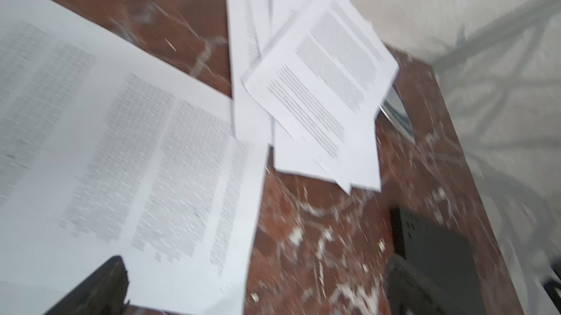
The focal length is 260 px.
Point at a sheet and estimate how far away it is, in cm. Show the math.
Location: (61, 150)
Edge pixels: (49, 288), (97, 25)
Size in pixels = sqrt((97 - 49)**2 + (288 - 25)**2) = 267 px
Real size ~ 21.8 cm
Distance = focal length * real size / size in pixels = 260 * 21.8 / 267 = 21.2 cm
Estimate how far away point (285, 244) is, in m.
0.293
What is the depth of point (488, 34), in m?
0.641
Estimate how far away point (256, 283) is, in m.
0.261
